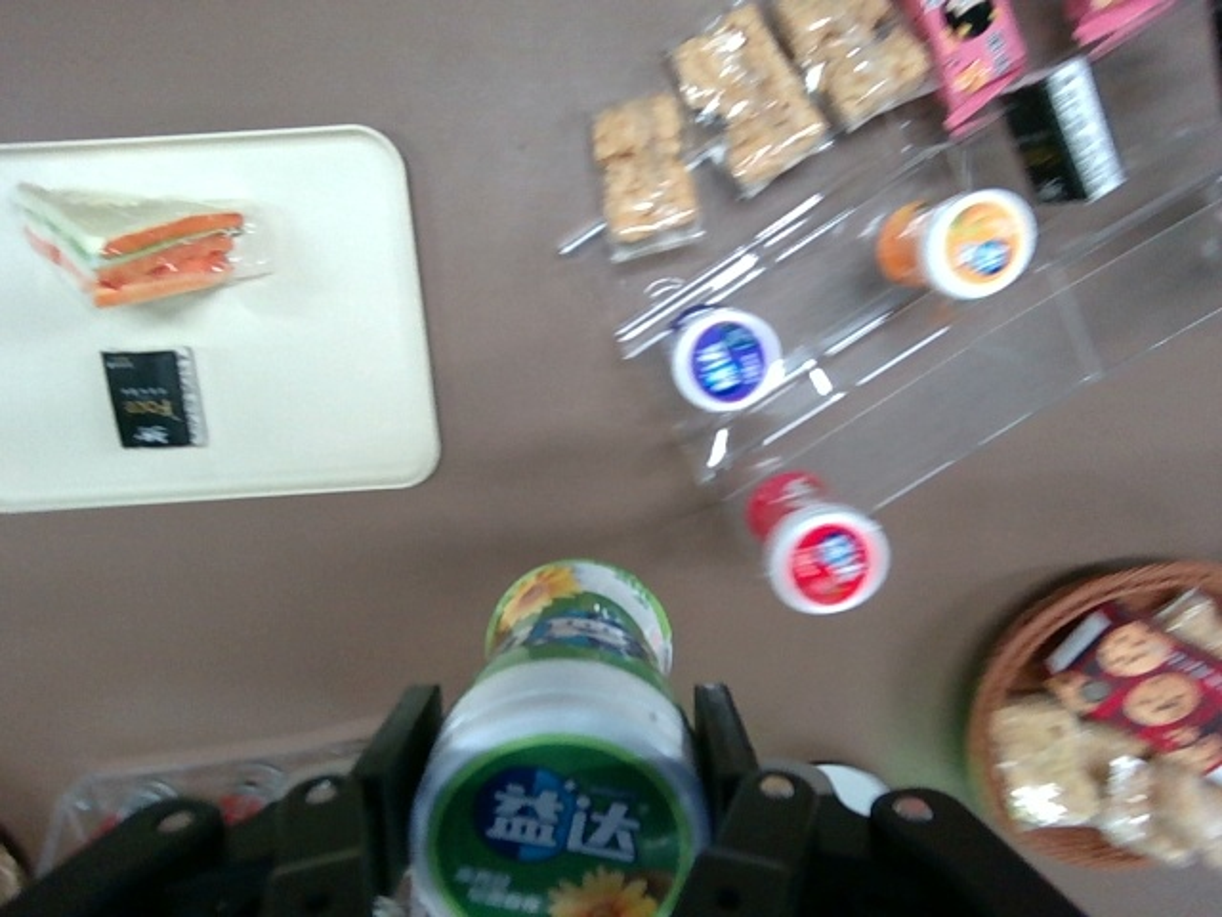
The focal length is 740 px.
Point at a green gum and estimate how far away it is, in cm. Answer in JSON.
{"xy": [564, 805], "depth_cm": 12.4}
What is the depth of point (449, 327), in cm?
56.0
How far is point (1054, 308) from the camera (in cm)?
56.7
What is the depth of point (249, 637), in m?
0.622
